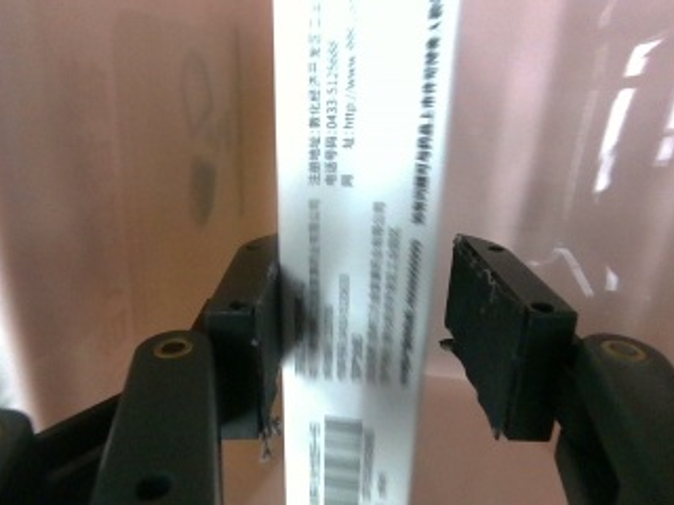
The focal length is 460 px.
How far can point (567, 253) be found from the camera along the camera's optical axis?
173mm

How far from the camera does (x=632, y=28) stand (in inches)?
5.65

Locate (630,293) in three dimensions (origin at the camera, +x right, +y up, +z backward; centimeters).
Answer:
(11.1, -1.6, -17.5)

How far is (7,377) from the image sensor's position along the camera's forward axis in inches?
8.86

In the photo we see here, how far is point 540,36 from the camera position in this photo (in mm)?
147

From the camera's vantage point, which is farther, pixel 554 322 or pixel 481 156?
pixel 481 156

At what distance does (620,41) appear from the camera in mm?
145

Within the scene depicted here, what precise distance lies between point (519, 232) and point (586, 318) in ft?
0.151

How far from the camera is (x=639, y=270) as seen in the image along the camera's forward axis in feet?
0.562

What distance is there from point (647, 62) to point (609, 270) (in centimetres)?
7.2

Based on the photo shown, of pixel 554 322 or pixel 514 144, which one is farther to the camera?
pixel 514 144

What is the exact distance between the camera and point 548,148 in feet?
0.524

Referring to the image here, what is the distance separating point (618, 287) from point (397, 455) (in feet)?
0.439

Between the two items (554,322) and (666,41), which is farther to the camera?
(666,41)

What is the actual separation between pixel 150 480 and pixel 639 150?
0.173 meters

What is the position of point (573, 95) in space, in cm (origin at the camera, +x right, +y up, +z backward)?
(7.8, 5.2, -15.2)

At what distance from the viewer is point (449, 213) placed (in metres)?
0.173

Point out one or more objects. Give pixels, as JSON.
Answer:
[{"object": "white printed carton", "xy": [357, 158]}]
